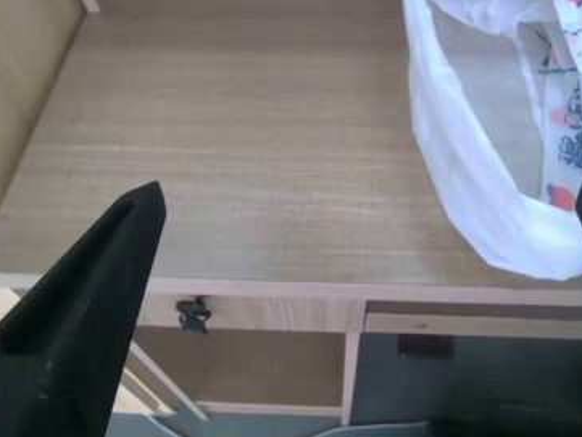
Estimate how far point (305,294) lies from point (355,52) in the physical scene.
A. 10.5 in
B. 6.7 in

A

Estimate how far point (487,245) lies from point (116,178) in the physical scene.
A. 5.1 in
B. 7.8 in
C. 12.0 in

C

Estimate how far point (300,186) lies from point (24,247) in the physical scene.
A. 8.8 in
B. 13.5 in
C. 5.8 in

A

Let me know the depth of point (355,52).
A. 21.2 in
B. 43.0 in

A

